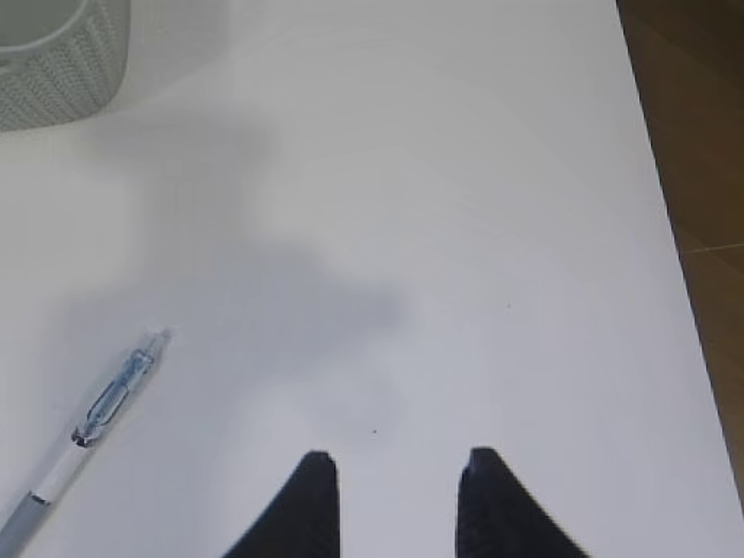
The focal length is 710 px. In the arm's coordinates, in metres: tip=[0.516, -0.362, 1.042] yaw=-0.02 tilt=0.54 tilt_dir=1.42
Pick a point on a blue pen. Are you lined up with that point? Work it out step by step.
Blue pen: at (73, 452)
Spot straight below the gripper: (349, 424)
Gap right in the image ≈ -0.134 m
Gap up in the image ≈ -0.011 m
Image right, in the arm's axes = (cos(yaw), sin(yaw)) = (cos(-0.02), sin(-0.02)) = (1.000, -0.020)
Image up, in the arm's axes = (-sin(yaw), cos(yaw)) = (0.020, 1.000)
Move = gap right × image right + gap up × image up = -0.134 × (1.000, -0.020) + (-0.011) × (0.020, 1.000) = (-0.134, -0.008) m
Target = tip + move = (0.516, -0.362) + (-0.134, -0.008) = (0.382, -0.370) m
Length of the move = √((-0.134)² + (-0.008)²) = 0.134 m
Lined up (within 0.02 m)? 0.134 ≥ 0.02, so no
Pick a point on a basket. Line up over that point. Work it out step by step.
Basket: at (22, 74)
Spot straight below the gripper: (349, 424)
Gap right in the image ≈ -0.147 m
Gap up in the image ≈ 0.160 m
Image right, in the arm's axes = (cos(yaw), sin(yaw)) = (cos(-0.02), sin(-0.02)) = (1.000, -0.020)
Image up, in the arm's axes = (-sin(yaw), cos(yaw)) = (0.020, 1.000)
Move = gap right × image right + gap up × image up = -0.147 × (1.000, -0.020) + 0.160 × (0.020, 1.000) = (-0.144, 0.163) m
Target = tip + move = (0.516, -0.362) + (-0.144, 0.163) = (0.372, -0.199) m
Length of the move = √((-0.144)² + 0.163²) = 0.217 m
Lined up to begin with (within 0.02 m)? 0.217 ≥ 0.02, so no
